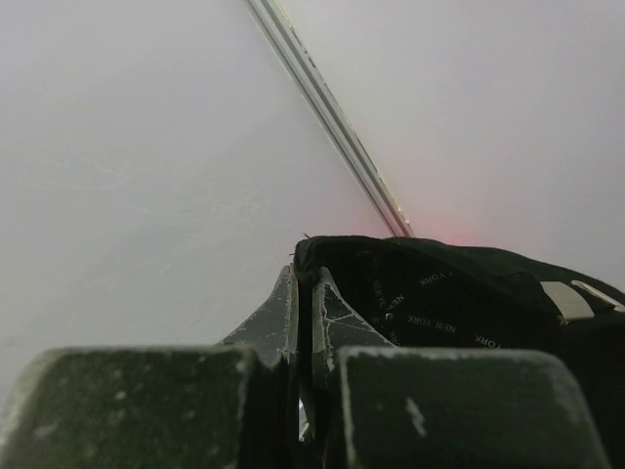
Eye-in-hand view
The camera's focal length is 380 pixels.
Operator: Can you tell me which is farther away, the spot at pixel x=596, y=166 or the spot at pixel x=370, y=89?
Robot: The spot at pixel x=370, y=89.
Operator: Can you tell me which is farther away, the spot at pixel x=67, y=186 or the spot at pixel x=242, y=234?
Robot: The spot at pixel x=242, y=234.
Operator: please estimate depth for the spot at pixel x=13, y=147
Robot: About 477 mm.
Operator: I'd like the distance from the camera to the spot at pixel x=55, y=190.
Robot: About 504 mm.
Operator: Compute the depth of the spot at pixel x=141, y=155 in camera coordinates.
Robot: About 547 mm.
